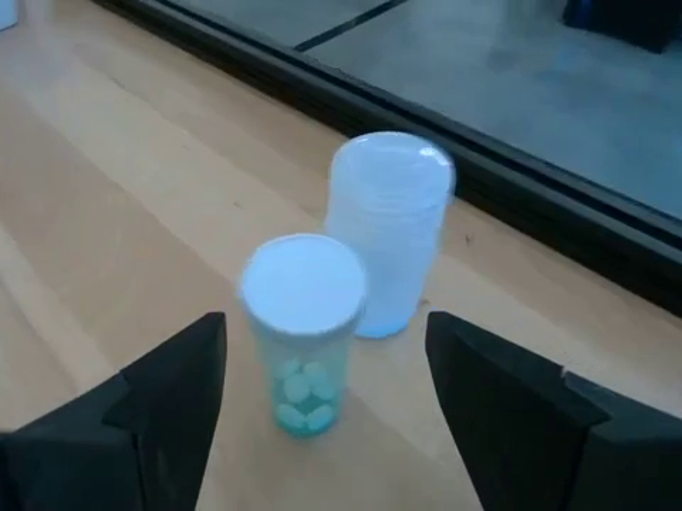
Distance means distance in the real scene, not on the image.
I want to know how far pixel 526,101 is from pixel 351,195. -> About 184.1 cm.
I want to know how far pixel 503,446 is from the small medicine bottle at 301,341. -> About 4.1 cm.
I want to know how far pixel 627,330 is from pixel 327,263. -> About 12.4 cm.
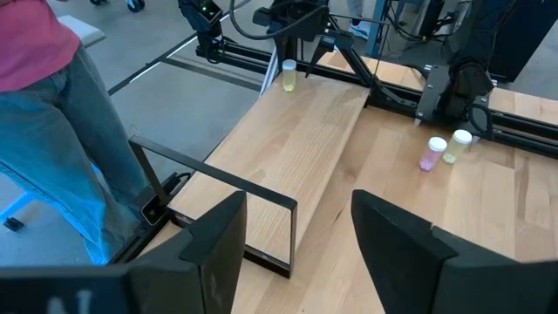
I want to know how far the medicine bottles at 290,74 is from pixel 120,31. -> About 309.0 cm.
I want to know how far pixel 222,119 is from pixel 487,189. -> About 164.7 cm.
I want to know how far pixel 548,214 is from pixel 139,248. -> About 62.7 cm.
